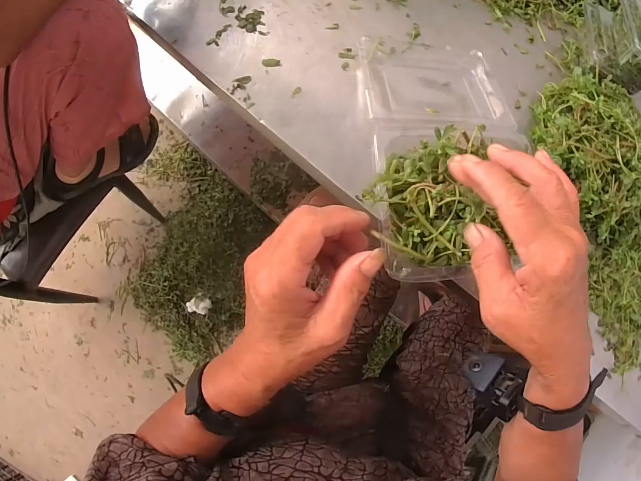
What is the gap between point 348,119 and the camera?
0.974ft

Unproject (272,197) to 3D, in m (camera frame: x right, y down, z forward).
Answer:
(-0.115, -0.099, 0.874)

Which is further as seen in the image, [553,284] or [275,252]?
[275,252]

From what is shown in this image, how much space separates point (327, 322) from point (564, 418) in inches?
7.15

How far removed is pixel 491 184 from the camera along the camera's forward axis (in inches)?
7.25

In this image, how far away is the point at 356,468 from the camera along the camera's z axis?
0.896 feet

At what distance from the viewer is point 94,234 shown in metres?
0.97

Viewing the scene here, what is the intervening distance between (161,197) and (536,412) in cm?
103.2

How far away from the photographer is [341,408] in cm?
38.2

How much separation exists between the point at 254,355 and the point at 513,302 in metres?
0.16

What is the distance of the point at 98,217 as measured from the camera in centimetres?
97.7

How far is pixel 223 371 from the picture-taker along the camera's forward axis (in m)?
0.24

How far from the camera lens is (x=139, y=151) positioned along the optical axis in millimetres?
603

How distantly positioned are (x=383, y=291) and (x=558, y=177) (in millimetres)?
295

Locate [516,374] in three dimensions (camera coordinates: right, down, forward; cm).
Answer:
(14.2, 10.5, 24.1)

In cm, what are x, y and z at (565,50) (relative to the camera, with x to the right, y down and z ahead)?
(30.4, -23.9, 35.3)

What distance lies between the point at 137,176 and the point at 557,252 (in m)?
1.10

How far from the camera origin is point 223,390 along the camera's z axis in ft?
0.78

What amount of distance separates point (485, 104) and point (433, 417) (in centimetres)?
36.6
